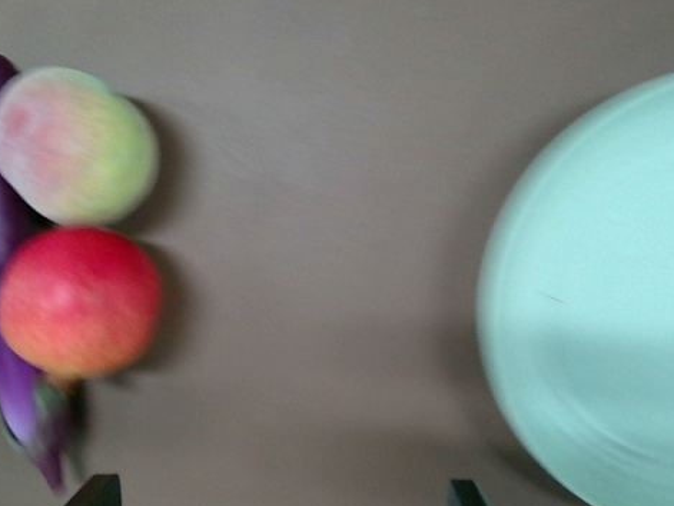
Q: How far is the surface at (341, 132) from me, looking through this camera? A rough figure will do. Tell me briefly.
A: About 0.31 m.
Q: For this image, determine the depth of the surface at (563, 356). A rough figure will do. Answer in a sentence.
A: The surface at (563, 356) sits about 0.28 m away.
Q: Depth of the surface at (671, 483) from the viewer? A rough figure will do. Tell me briefly.
A: 0.28 m from the camera.
Q: Where along the depth axis is the surface at (670, 116), counting from the camera? A rough figure will do. Answer in a sentence.
A: It's 0.27 m away.
Q: Estimate the camera's range to the surface at (482, 249). A rough figure will do. Tell me briefly.
A: Around 0.30 m.
Q: Compute the depth of the surface at (163, 10) in camera coordinates. A rough figure will do. Tell me briefly.
A: 0.32 m or so.
